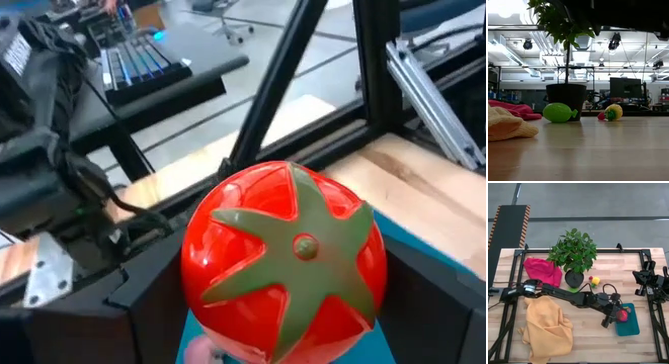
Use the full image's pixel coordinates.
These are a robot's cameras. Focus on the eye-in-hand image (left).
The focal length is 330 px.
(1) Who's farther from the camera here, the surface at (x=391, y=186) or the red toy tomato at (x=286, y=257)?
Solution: the surface at (x=391, y=186)
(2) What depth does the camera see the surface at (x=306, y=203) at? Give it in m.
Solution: about 0.082 metres
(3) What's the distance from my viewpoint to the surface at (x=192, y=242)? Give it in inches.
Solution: about 3.3 inches
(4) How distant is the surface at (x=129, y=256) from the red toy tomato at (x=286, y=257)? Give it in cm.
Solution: about 33.1 centimetres
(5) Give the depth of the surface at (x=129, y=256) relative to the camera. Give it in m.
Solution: about 0.369 metres
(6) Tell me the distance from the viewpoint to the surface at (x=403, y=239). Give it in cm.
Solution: about 24.2 centimetres
